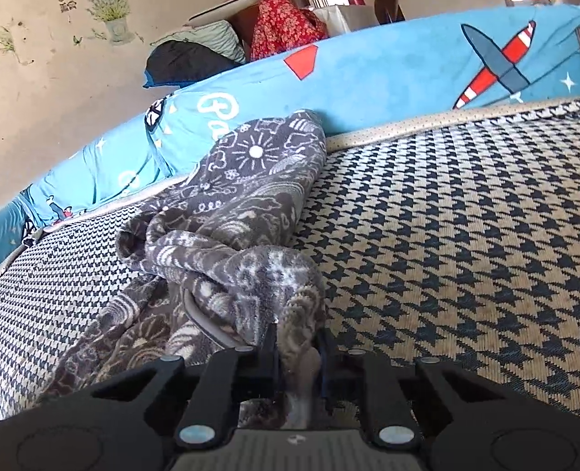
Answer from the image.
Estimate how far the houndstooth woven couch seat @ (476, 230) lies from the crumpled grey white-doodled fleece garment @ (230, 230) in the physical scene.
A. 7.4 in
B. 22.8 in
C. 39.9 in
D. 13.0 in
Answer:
A
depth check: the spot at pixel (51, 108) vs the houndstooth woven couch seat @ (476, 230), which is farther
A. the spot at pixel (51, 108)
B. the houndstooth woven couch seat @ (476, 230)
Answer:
A
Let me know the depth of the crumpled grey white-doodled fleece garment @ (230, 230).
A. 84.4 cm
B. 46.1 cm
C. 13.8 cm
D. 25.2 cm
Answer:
D
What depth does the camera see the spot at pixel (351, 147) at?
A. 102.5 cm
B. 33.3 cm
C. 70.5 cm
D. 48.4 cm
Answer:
D
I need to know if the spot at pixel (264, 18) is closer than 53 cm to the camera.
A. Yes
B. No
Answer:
B
